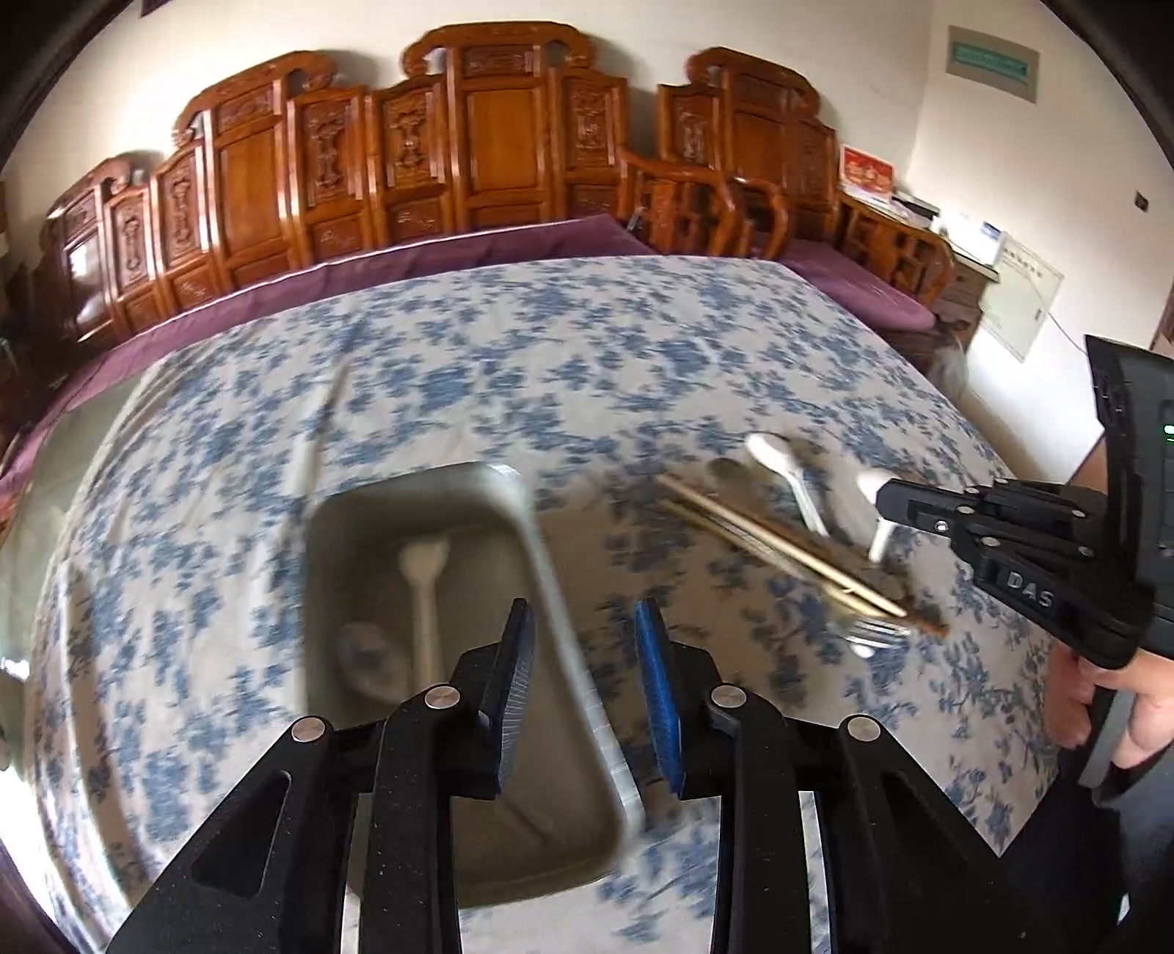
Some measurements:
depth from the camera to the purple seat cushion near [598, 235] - 97.4 cm
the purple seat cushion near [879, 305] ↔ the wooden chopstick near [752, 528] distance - 98.5 cm
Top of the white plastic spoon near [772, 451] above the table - 1.8 cm
